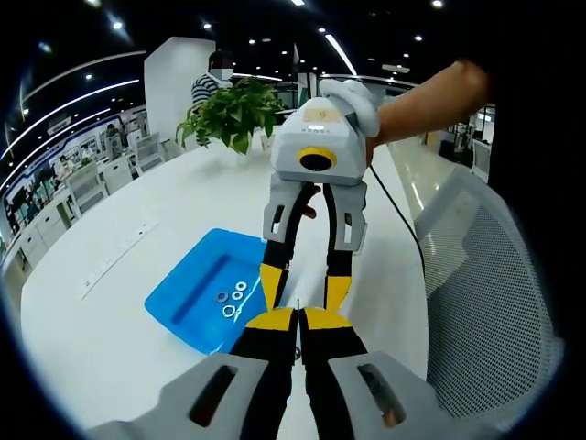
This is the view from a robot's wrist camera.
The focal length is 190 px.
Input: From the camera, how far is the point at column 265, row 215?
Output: 178 millimeters
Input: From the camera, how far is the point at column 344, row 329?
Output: 78 millimeters
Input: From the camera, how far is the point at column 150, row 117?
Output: 2235 millimeters
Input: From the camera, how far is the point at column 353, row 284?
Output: 254 millimeters
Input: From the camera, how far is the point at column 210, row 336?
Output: 186 millimeters
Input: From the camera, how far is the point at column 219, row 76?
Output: 1138 millimeters
